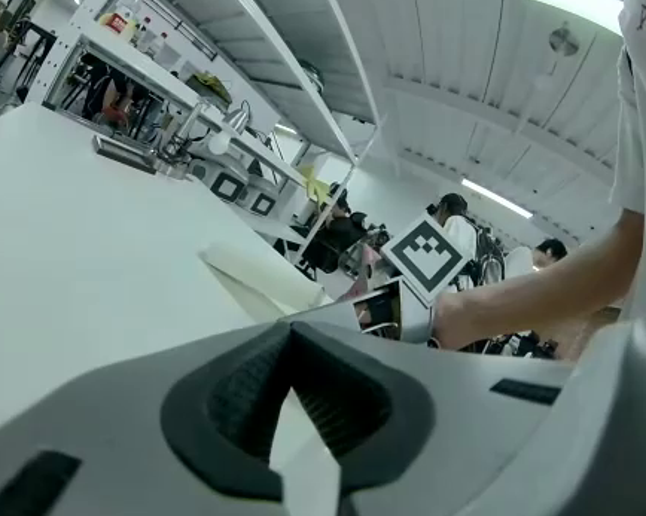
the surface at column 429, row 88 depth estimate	206.1 cm
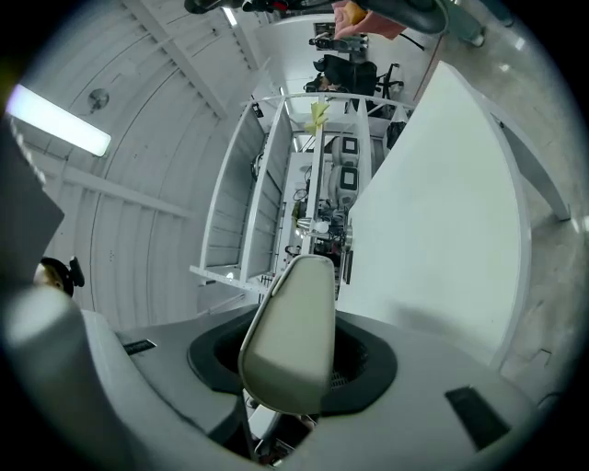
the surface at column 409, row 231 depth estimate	19.7 cm
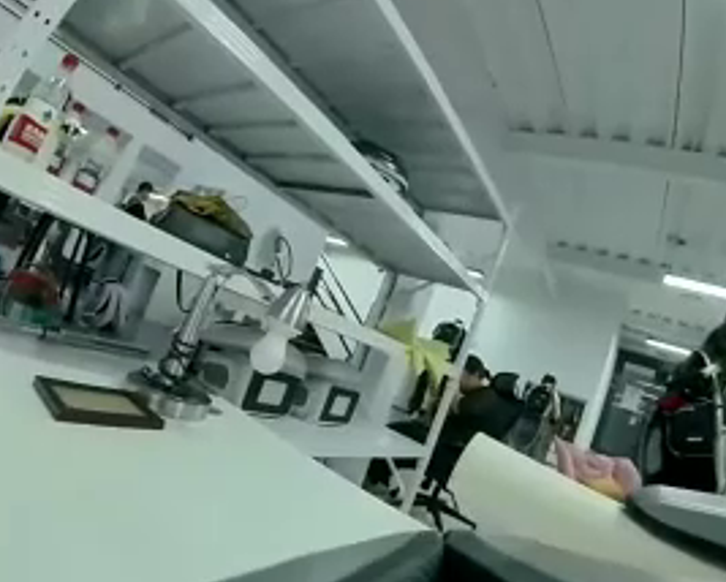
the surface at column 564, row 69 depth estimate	208.2 cm
